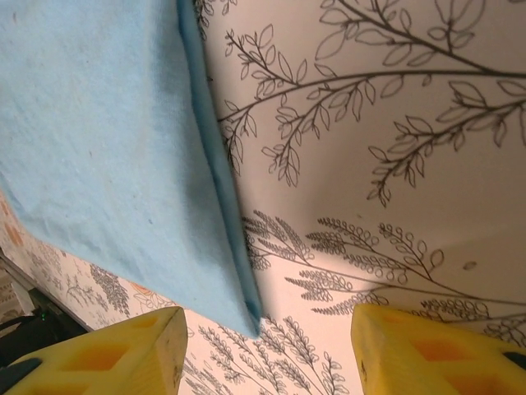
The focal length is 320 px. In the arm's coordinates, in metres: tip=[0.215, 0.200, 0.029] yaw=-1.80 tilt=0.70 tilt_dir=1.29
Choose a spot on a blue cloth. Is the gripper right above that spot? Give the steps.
Blue cloth: pixel (116, 174)
Where the gripper would land: (307, 285)
Gap right in the image ≈ -0.108 m
Gap up in the image ≈ 0.018 m
Image right, in the arm's axes = (cos(yaw), sin(yaw)) = (cos(-1.80), sin(-1.80)) = (-0.227, -0.974)
Image up, in the arm's axes = (-sin(yaw), cos(yaw)) = (0.974, -0.227)
Move = gap right × image right + gap up × image up = -0.108 × (-0.227, -0.974) + 0.018 × (0.974, -0.227) = (0.042, 0.101) m
New position = tip + move = (0.215, 0.200) + (0.042, 0.101) = (0.257, 0.301) m
Distance to move = √(0.042² + 0.101²) = 0.109 m
Lined up (within 0.02 m)? 0.109 ≥ 0.02, so no
